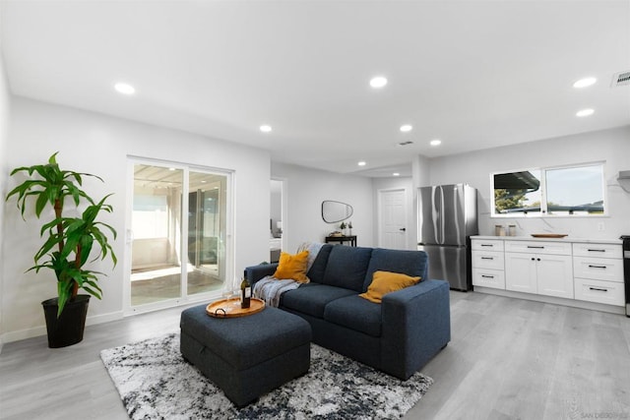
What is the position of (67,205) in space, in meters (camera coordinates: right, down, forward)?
(-2.76, -0.05, 3.19)

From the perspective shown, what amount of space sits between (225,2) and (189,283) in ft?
12.2

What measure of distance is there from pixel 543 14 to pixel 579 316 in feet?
11.7

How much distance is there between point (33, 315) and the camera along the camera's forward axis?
9.77 feet

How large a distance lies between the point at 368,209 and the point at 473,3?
22.3 ft

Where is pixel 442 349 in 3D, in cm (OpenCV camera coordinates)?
(117, 128, 262)

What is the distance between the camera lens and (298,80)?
2.68 meters

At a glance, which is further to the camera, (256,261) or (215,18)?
(256,261)

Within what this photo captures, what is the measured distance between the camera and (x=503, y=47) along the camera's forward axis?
2.19m

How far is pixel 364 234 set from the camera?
820cm

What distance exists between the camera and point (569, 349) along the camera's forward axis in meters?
2.60

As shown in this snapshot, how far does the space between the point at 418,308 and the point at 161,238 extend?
3.51 m

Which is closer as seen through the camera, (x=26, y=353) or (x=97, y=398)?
(x=97, y=398)

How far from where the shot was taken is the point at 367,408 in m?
1.77

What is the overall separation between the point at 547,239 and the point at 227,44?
4.74m

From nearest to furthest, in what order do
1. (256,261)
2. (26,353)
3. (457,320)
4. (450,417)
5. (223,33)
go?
(450,417), (223,33), (26,353), (457,320), (256,261)

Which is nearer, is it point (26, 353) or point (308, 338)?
point (308, 338)

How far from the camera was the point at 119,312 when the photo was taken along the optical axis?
3.47 m

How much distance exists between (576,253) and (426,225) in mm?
2031

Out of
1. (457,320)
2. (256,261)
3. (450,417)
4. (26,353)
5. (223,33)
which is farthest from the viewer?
(256,261)

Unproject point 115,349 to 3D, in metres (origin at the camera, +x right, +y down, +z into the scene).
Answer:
(-1.84, 1.29, 2.63)

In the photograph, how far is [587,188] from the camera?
14.2ft

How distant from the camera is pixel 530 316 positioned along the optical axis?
11.6ft
